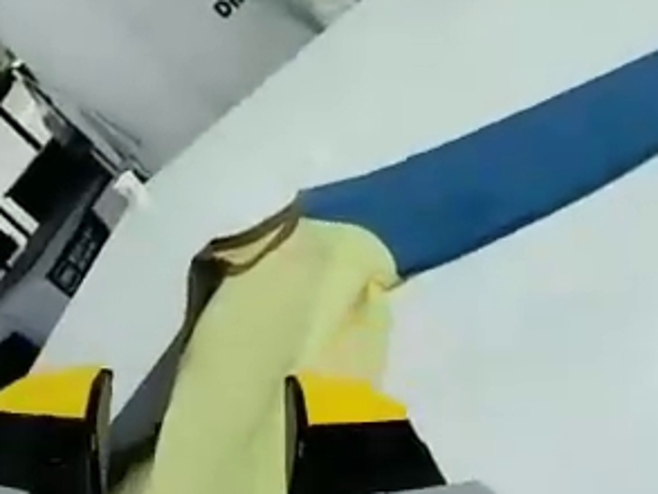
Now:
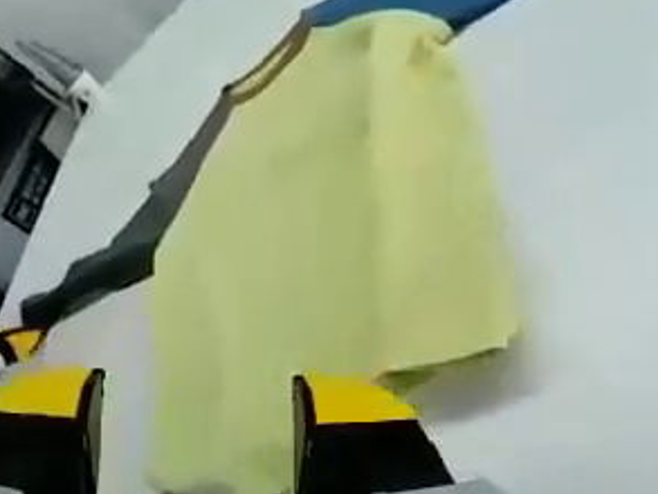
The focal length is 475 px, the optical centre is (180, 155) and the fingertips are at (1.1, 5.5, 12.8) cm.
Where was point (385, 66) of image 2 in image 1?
[331, 297]
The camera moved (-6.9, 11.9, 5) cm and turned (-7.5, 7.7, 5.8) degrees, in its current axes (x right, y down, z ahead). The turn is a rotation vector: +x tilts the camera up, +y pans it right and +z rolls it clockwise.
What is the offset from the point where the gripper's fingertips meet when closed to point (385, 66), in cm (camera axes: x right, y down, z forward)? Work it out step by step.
Match in image 1: (331, 297)
Lens distortion: too large to triangulate
Estimated depth ≈ 30.4 cm
Right of the camera ≈ 14.2 cm
Down from the camera ≈ -6.2 cm
From the fingertips = (right, down, depth) - fingertips = (14.2, -6.2, 30.4) - (1.1, 5.5, 12.8) = (13.1, -11.7, 17.6) cm
Between the fingers? no
